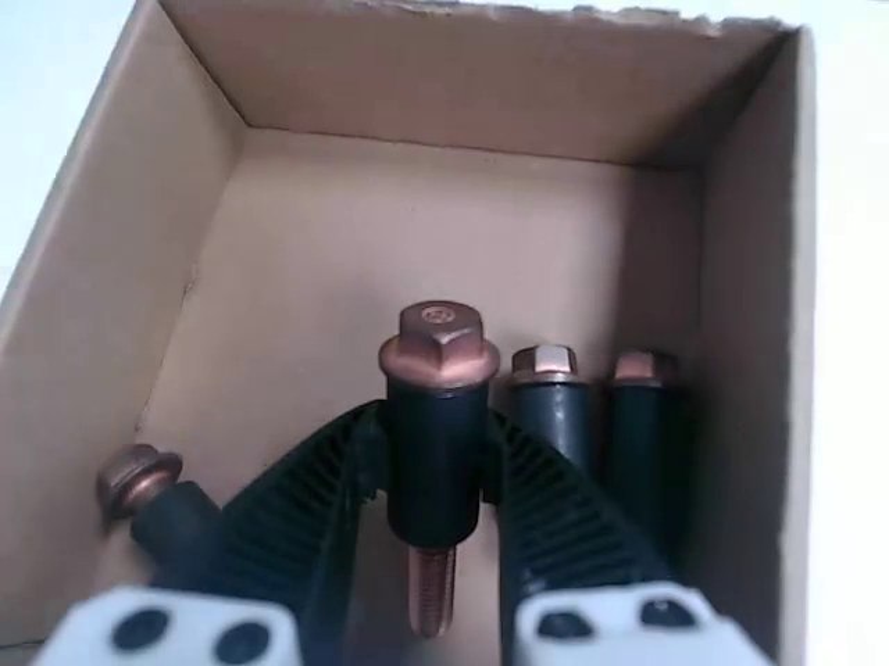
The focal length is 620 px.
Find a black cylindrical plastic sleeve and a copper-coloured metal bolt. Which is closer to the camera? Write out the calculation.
Black cylindrical plastic sleeve: at (436, 429), depth: about 11.9 cm
Copper-coloured metal bolt: at (136, 472), depth: about 16.0 cm
Compare the depths: 11.9 < 16.0
Answer: black cylindrical plastic sleeve
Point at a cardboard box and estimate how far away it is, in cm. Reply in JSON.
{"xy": [288, 172], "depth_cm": 20.6}
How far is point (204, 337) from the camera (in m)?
0.186
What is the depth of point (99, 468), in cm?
16.6
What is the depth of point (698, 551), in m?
0.148
